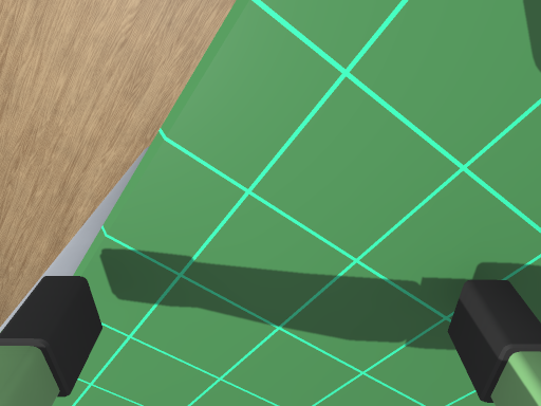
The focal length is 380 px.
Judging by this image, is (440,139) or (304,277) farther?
(304,277)

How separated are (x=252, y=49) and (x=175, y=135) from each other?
2.4cm

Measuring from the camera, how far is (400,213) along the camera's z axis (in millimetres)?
87

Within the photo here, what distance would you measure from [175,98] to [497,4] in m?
0.789

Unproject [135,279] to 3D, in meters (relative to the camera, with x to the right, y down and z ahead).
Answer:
(-0.036, 0.021, 0.103)

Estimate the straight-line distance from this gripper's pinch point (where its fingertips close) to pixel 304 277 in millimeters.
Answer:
12

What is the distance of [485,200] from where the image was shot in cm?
8.4

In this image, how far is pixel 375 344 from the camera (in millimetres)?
111

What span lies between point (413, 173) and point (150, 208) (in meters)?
0.060

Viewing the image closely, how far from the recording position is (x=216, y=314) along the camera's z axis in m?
0.109

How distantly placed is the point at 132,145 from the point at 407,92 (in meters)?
0.861

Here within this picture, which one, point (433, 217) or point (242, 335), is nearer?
point (433, 217)

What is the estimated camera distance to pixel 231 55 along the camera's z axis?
71 millimetres

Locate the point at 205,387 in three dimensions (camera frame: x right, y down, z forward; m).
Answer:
(-0.022, 0.062, 0.128)

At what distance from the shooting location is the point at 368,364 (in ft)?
0.382

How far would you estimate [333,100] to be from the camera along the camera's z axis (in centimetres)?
7.4

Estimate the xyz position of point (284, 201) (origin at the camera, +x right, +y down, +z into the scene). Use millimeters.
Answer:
(3, 0, 87)

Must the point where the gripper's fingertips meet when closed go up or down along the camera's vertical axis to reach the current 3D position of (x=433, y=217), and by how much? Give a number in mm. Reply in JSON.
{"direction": "up", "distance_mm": 21}

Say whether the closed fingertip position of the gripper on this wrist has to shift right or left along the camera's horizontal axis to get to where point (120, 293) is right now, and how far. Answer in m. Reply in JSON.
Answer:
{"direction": "left", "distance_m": 0.043}

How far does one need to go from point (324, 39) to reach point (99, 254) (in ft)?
0.247

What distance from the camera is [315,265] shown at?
0.317 ft

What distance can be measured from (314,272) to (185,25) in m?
0.732

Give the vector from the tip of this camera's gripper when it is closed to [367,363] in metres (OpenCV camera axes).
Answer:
(0.028, 0.024, 0.024)

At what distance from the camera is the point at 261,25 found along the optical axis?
6.8cm
